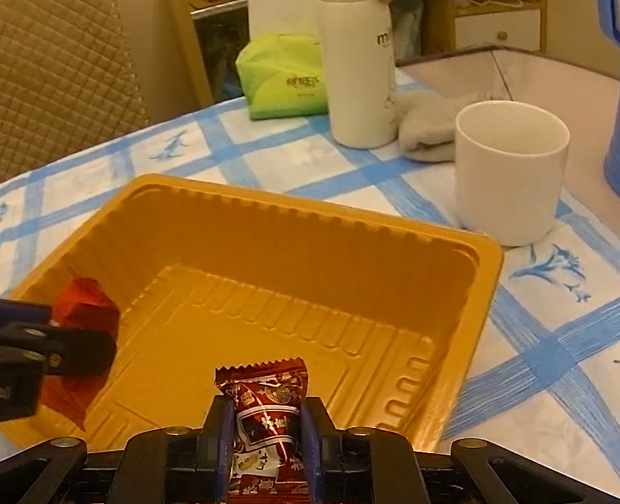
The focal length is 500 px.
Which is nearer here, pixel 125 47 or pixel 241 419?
pixel 241 419

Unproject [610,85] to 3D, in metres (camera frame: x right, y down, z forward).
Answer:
(0.406, -0.228, 0.569)

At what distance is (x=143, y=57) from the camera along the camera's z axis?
4.172ft

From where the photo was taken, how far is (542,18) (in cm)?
112.9

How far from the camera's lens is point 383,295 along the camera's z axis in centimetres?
30.9

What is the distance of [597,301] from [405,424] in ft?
0.546

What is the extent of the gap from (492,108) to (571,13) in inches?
39.04

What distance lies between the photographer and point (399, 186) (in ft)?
1.427

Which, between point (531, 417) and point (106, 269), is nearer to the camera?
point (531, 417)

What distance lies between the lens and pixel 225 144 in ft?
1.772

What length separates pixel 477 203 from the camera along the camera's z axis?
13.63 inches

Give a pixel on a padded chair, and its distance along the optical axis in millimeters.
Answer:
[45,70], 1016 millimeters

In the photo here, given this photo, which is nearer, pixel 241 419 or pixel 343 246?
pixel 241 419

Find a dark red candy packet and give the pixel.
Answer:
[268, 416]

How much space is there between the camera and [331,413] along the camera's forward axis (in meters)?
0.275

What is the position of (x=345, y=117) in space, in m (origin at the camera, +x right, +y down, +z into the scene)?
(0.036, -0.129, 0.478)

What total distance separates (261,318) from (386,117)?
0.247 metres

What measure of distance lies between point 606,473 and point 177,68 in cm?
137.5

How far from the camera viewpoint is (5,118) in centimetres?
102.6
